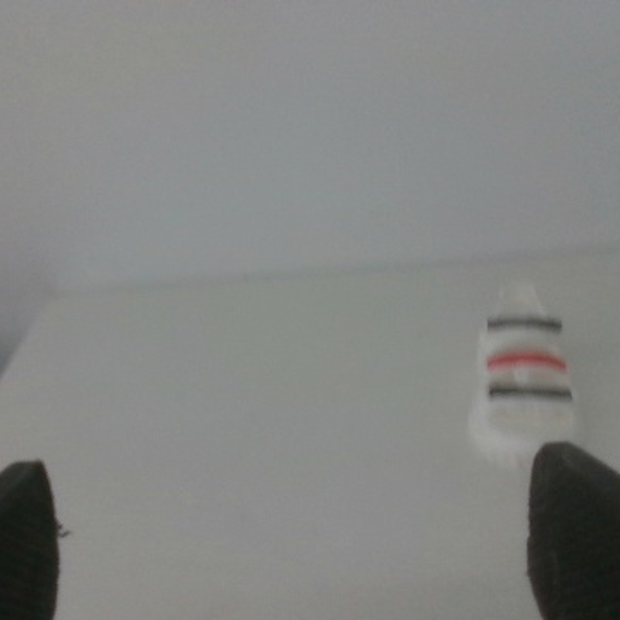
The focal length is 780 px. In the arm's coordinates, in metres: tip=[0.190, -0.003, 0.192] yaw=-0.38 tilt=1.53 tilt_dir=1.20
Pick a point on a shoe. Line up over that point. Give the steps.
Shoe: pixel (524, 371)
Where the gripper would land: below the picture
Error right in the picture: about 0.115 m
Error up in the picture: about 0.260 m
Picture right, in the arm's axes = (cos(yaw), sin(yaw)) = (cos(-0.38), sin(-0.38)) = (0.929, -0.371)
Picture up, in the arm's axes = (-sin(yaw), cos(yaw)) = (0.371, 0.929)
Move = error right * picture right + error up * picture up = 0.115 * (0.929, -0.371) + 0.260 * (0.371, 0.929) = (0.203, 0.199) m
New position = tip + move = (0.190, -0.003) + (0.203, 0.199) = (0.393, 0.196) m
Length of the move = sqrt(0.203^2 + 0.199^2) = 0.284 m
Lined up before the move (within 0.02 m)? 0.284 >= 0.02, so no
